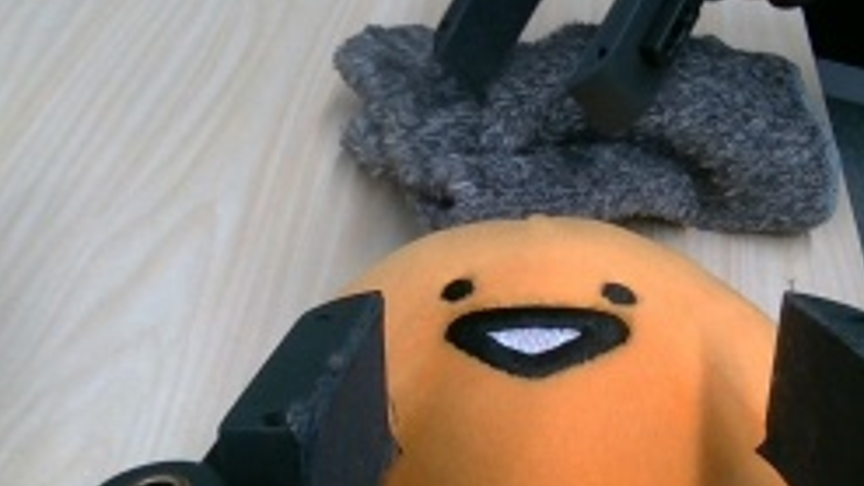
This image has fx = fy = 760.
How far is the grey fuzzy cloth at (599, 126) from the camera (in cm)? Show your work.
True size: about 16.8 cm
Endpoints: (350, 123), (826, 129)
Size in pixels = sqrt((826 - 350)^2 + (129 - 123)^2) = 476 px
Depth = focal length * true size / size in pixels = 760 * 16.8 / 476 = 26.8 cm
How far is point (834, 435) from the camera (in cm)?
8.4
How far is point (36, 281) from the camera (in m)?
0.244
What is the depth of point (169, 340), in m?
0.232
